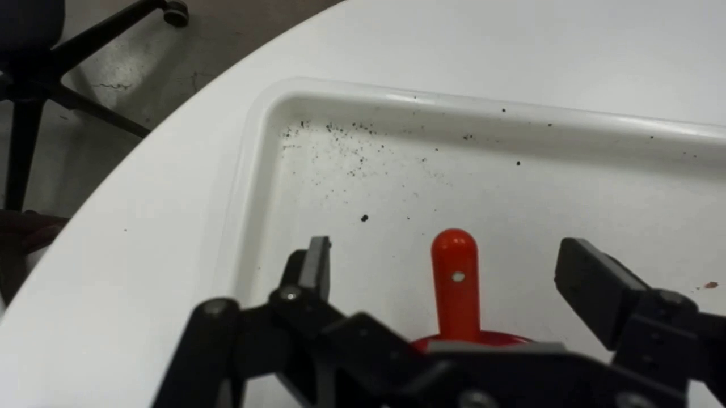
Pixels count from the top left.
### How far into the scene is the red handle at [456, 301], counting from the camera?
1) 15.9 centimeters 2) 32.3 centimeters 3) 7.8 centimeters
1) 15.9 centimeters

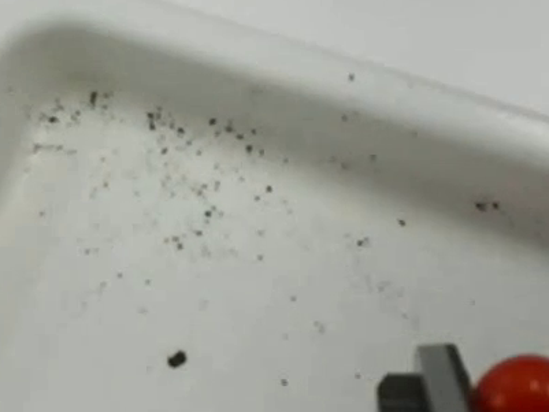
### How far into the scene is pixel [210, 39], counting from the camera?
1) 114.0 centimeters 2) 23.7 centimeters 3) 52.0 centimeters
2) 23.7 centimeters

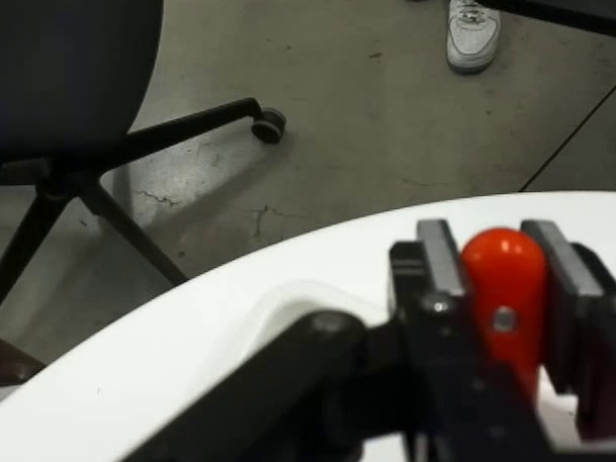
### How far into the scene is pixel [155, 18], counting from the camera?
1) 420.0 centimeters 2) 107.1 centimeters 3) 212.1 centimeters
2) 107.1 centimeters

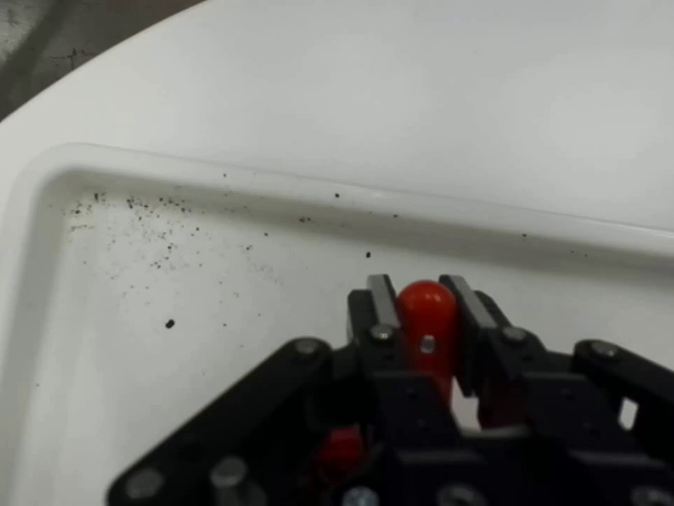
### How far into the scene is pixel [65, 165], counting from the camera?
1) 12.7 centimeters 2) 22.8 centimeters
2) 22.8 centimeters

